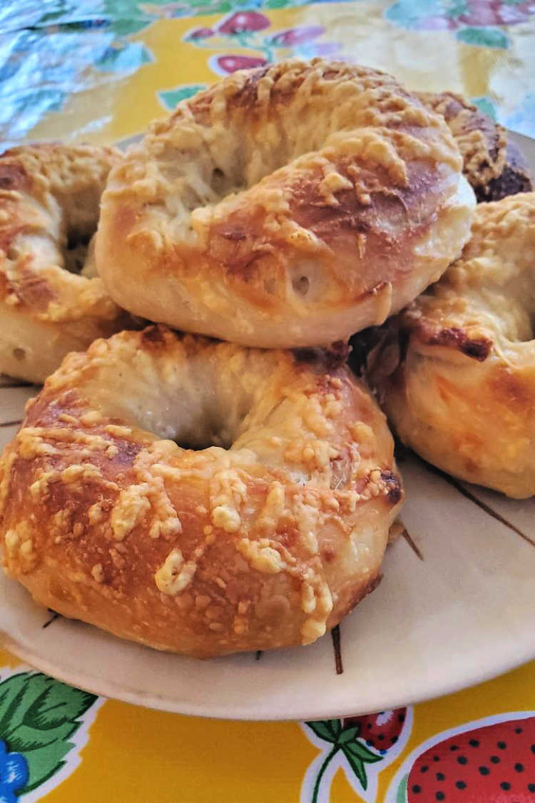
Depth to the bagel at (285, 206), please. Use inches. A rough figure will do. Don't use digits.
Eleven inches
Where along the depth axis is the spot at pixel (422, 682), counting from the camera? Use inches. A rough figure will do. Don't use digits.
Ten inches
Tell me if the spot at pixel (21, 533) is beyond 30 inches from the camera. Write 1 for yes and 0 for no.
0
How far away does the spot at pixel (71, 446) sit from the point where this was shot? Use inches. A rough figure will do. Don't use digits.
Eleven inches
